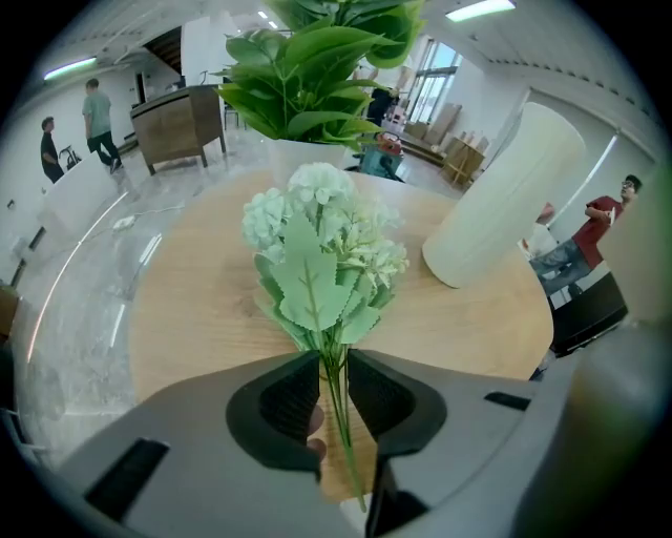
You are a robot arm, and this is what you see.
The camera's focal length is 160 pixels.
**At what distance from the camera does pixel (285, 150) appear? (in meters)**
0.146 meters

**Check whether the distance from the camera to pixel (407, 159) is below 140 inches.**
yes

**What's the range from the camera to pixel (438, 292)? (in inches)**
7.5 inches

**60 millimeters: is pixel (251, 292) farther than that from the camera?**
yes

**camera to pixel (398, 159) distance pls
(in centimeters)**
105.3 centimeters

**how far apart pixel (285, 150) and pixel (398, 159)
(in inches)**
51.3 inches

